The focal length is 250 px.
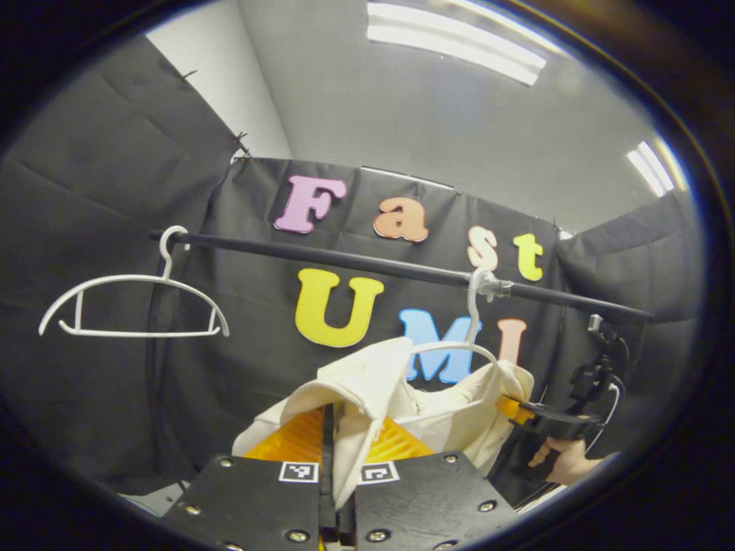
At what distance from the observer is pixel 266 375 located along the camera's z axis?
0.755 m

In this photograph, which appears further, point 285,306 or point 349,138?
point 349,138

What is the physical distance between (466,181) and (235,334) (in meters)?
2.728

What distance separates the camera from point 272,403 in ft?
2.382

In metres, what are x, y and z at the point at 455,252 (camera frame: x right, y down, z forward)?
(0.410, -0.119, 1.086)

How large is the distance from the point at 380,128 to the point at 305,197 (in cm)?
168.0

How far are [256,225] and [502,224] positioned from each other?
1.266 m

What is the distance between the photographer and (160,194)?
2.076ft

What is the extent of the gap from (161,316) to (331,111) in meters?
2.448

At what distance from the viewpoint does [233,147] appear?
1.073 meters

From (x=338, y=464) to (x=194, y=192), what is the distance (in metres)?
1.188

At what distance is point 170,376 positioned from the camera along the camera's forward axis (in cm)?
65.7

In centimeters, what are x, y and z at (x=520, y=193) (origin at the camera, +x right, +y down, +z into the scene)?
(179.0, -105.9, 227.1)

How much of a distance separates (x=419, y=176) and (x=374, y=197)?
1.813m

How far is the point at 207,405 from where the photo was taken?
666 millimetres

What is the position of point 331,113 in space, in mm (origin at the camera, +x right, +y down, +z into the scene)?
(-287, -1862, 1949)

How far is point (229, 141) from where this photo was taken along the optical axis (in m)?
1.022

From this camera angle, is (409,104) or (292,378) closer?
(292,378)

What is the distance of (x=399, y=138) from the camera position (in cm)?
212.7

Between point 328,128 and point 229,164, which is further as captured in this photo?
point 328,128

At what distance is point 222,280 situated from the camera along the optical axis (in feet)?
2.672

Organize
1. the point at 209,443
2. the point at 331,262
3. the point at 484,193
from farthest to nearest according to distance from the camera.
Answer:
the point at 484,193
the point at 209,443
the point at 331,262

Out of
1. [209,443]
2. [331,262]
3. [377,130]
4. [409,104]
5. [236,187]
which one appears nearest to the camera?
[331,262]
